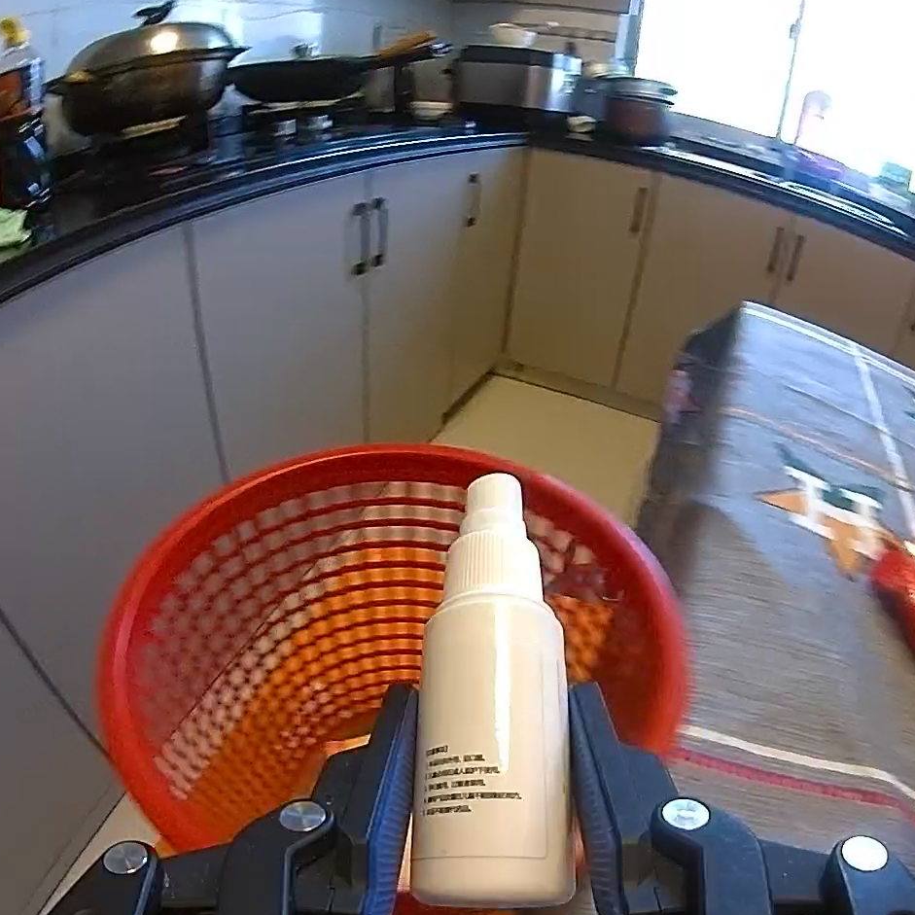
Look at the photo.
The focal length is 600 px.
### If someone slid the white spray bottle over to the frying pan seen at (313, 74), would it travel up or down in the frame?
Up

### Answer farther or closer: relative to the camera, which way must the white spray bottle move to reach the frying pan seen at (313, 74)?
Farther

### Keeping the frying pan seen at (313, 74) where it is, which way must the white spray bottle be moved to reach it, right or left?
Left

